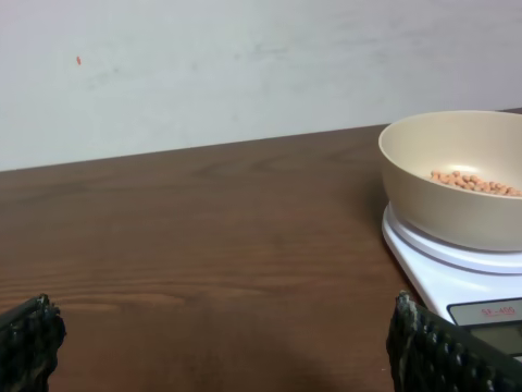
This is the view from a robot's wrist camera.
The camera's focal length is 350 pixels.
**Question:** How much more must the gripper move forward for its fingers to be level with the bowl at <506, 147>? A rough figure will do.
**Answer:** 25cm from the fingertips.

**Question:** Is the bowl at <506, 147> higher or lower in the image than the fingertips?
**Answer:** The bowl at <506, 147> is higher in the image.

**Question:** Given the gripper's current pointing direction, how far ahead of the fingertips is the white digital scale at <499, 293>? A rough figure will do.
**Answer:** 13cm ahead.

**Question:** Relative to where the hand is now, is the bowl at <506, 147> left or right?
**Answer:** The bowl at <506, 147>? right.

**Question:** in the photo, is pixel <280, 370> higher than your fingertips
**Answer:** No.

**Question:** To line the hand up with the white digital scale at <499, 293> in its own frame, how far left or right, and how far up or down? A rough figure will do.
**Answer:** To line the gripper up with the white digital scale at <499, 293> in its own frame, it should move 20cm to the right and 11cm down.

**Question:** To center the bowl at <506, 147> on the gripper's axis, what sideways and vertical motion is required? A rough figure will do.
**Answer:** To line the gripper up with the bowl at <506, 147> in its own frame, it should move 27cm to the right and 3cm down.

